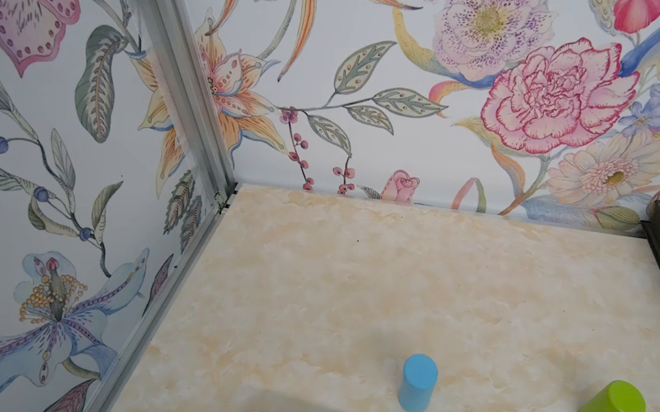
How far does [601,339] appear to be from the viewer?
35.7cm

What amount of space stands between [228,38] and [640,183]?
0.549 meters

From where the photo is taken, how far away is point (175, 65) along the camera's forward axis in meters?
0.483

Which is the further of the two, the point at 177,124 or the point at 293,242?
the point at 177,124

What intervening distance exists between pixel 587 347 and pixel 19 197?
547 mm

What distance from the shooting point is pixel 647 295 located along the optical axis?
391 millimetres

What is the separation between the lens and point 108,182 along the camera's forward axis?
1.375 feet

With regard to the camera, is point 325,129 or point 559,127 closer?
point 559,127

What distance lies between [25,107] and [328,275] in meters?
0.305

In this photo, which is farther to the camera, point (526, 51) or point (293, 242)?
point (293, 242)

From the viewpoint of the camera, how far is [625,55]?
0.367 meters

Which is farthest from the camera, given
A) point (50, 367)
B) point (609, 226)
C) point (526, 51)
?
point (609, 226)

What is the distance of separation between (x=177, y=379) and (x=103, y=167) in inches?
8.50

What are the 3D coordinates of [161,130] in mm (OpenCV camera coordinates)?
(-203, -84, 492)

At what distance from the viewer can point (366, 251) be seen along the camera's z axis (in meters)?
0.469

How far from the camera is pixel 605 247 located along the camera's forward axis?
1.468 feet

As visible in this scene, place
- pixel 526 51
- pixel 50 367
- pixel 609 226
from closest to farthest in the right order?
pixel 50 367 < pixel 526 51 < pixel 609 226

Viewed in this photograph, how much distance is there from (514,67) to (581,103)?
0.299 ft

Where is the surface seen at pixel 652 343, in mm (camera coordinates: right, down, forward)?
(351, 139, 348)

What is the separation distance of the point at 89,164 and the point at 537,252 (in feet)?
1.689

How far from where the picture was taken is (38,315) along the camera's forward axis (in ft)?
1.157

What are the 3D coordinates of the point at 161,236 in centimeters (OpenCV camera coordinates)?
(-21.6, 4.0, 50.8)

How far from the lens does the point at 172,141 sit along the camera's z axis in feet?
1.689
